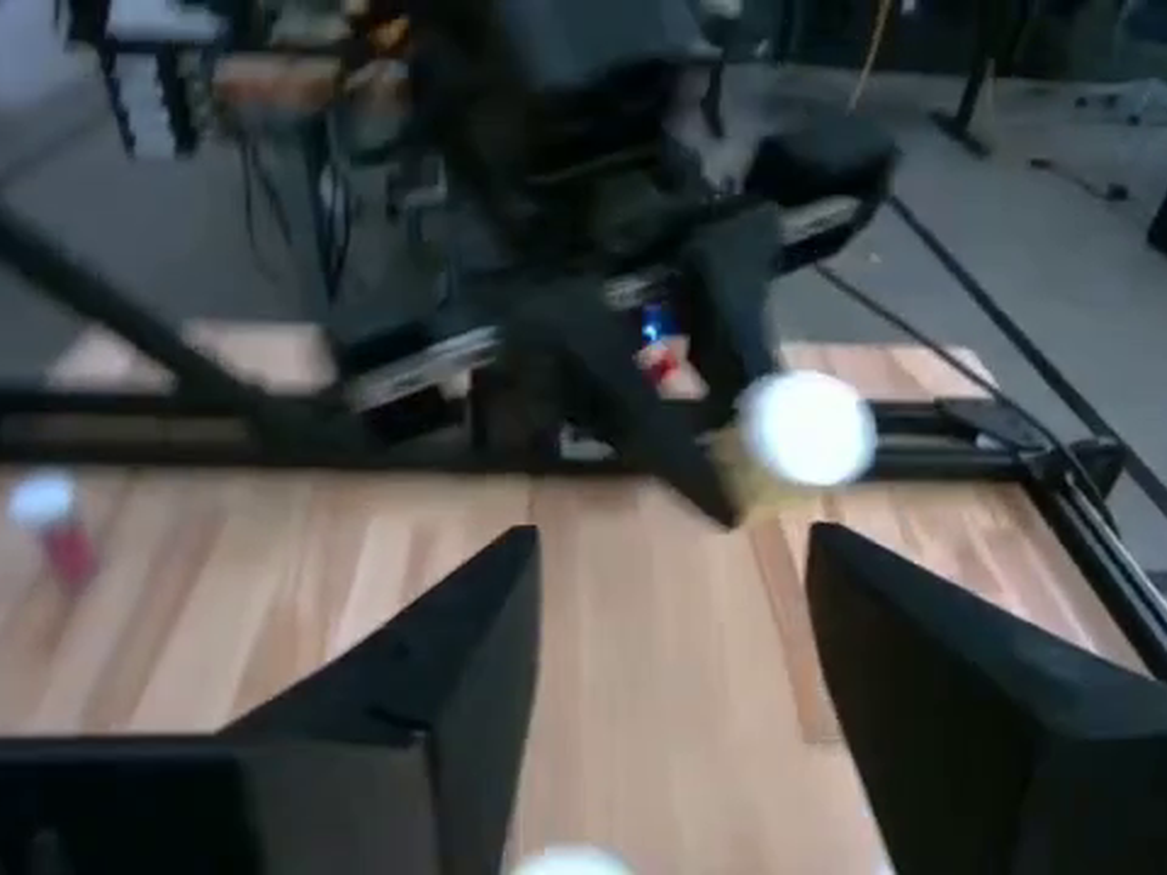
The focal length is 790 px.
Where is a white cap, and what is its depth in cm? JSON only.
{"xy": [808, 424], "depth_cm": 16.7}
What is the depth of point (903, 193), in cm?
324.7
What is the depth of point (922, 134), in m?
3.860
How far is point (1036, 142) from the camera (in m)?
3.748
